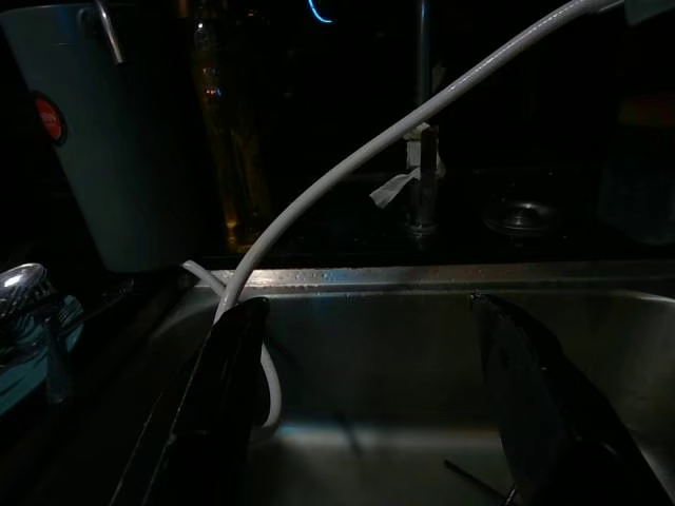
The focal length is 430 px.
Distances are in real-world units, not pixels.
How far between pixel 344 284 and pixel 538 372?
34.6 centimetres

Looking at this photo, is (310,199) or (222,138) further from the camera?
(222,138)

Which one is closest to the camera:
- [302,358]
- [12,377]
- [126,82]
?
[12,377]

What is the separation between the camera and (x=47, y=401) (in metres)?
0.277

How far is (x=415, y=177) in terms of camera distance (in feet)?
1.348

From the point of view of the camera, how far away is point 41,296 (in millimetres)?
357

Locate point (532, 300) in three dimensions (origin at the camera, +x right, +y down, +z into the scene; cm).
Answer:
(18.0, 5.8, 39.4)

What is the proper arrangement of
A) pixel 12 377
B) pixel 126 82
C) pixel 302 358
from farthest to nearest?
pixel 302 358 > pixel 126 82 > pixel 12 377

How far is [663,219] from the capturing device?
15.51 inches

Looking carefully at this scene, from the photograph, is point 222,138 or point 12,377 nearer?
point 12,377

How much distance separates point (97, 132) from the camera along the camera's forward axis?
0.372 m

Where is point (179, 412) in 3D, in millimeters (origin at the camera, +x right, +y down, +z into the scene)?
(-25, 28, 66)

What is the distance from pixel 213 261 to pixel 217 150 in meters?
0.121

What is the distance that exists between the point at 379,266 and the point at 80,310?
0.264 m

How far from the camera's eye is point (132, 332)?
36.8 centimetres

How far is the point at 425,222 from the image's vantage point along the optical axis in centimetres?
45.1

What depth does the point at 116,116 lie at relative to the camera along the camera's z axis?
371mm

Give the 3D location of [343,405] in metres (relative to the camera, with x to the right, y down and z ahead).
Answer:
(0.005, 0.190, 0.480)

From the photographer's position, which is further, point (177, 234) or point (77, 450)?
point (177, 234)

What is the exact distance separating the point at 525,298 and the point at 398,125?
205 mm

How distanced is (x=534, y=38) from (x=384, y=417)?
401 millimetres

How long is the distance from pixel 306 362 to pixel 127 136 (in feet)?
0.929

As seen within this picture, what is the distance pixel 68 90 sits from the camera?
35.5 cm
